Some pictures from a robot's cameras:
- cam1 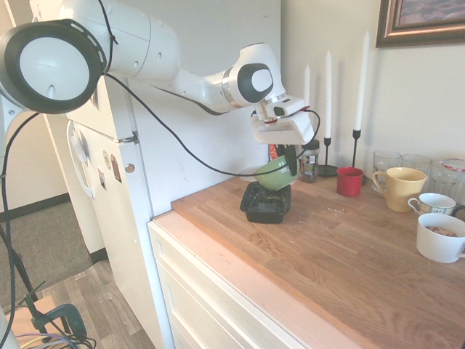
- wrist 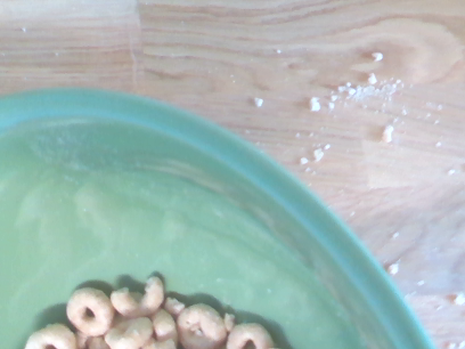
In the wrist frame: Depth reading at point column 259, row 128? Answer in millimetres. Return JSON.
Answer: {"answer_mm": 314}
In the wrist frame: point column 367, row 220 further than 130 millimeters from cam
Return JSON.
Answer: {"answer": true}
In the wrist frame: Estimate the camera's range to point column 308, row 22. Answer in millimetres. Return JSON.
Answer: {"answer_mm": 329}
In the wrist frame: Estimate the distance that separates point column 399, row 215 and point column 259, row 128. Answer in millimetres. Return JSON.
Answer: {"answer_mm": 76}
